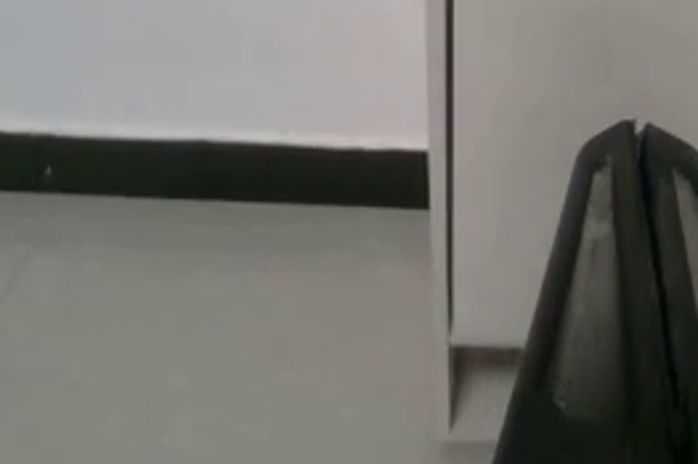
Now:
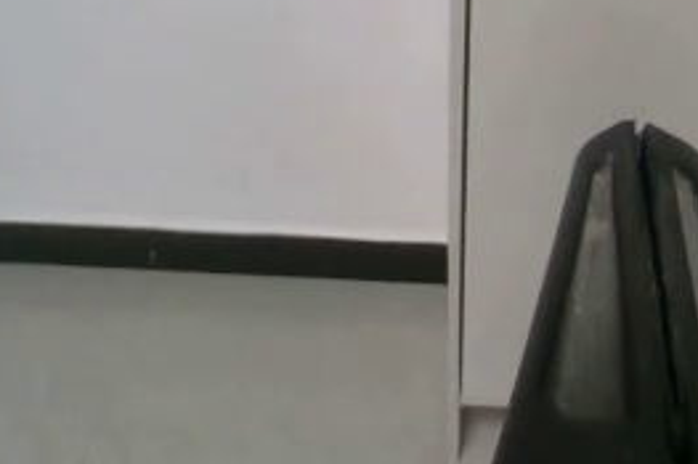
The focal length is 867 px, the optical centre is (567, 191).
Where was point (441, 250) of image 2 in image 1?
[423, 163]
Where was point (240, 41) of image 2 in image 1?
out of view
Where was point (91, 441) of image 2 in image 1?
out of view
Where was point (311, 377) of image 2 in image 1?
[251, 327]
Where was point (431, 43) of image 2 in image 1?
out of view
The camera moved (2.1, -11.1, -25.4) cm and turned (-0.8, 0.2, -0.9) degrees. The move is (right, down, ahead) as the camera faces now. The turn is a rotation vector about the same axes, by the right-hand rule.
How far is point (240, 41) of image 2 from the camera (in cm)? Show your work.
Match in image 1: out of view, so can't triangulate
Estimated depth: about 84.3 cm
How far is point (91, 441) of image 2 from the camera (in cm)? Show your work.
Match in image 1: out of view, so can't triangulate
Estimated depth: about 90.0 cm
